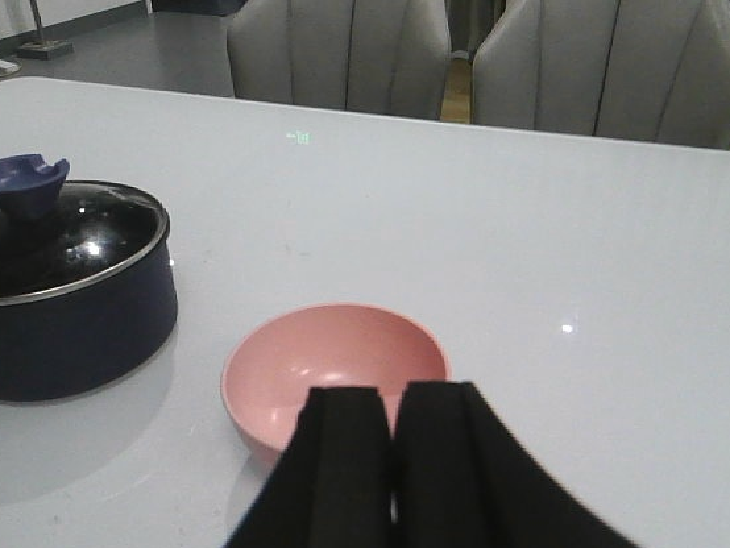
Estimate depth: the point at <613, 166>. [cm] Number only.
80.3
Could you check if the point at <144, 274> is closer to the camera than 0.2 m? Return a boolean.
false
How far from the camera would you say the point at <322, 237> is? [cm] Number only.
64.1
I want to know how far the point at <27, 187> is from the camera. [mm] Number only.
421
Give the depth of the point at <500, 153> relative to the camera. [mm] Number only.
834
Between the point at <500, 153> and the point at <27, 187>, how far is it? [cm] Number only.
57.7
